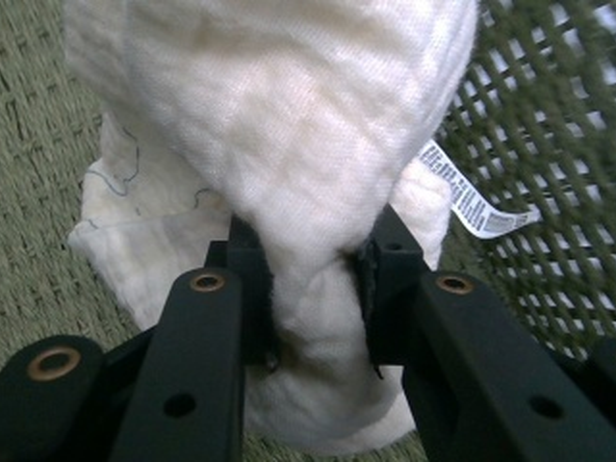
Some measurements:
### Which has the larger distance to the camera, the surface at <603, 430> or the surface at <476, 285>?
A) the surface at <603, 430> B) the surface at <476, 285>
B)

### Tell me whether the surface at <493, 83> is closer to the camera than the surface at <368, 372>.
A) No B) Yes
A)

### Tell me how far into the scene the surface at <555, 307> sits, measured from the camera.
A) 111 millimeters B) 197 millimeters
B)

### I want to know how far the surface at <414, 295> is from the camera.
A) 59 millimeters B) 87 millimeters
B)

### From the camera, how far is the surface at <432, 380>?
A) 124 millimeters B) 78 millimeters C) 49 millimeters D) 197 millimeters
B)

